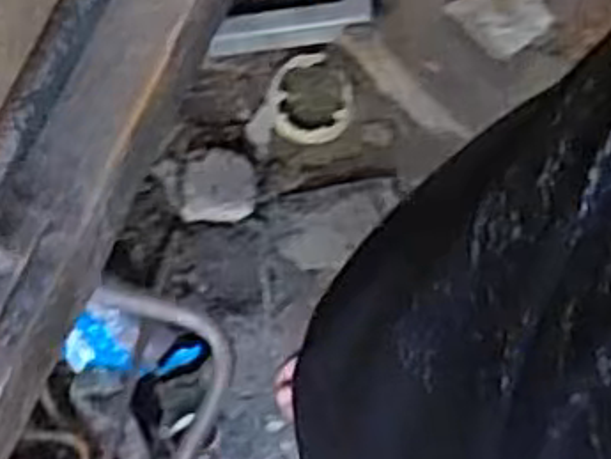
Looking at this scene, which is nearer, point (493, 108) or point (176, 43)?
point (176, 43)

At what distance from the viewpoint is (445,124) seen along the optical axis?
1.462m

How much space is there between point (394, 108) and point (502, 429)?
1133 millimetres

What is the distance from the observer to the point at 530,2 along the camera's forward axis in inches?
57.67

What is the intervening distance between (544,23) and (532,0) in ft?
0.112

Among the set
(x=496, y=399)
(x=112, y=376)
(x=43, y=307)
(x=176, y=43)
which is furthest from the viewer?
(x=112, y=376)

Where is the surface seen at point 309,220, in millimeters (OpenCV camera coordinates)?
(4, -11, 1396)

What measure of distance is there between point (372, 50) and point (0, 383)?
1.012 m

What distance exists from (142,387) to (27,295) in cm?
83.1

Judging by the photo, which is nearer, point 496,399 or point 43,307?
point 496,399

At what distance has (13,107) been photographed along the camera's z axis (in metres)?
0.492

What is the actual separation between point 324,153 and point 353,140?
0.040 metres

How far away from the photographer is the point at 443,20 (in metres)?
1.489

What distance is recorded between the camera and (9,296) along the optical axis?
1.747ft

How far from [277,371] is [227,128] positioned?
32.4cm

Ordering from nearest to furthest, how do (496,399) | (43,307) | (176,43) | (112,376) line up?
(496,399) → (43,307) → (176,43) → (112,376)

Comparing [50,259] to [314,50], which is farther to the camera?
[314,50]

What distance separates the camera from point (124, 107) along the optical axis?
1.899 feet

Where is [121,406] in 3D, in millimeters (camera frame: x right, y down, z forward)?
(-225, 217, 1344)

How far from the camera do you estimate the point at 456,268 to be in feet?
1.258

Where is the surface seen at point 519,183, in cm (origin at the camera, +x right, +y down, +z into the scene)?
(6.6, -1.4, 35.5)

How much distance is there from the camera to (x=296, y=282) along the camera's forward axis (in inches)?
54.89

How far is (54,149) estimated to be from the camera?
561mm
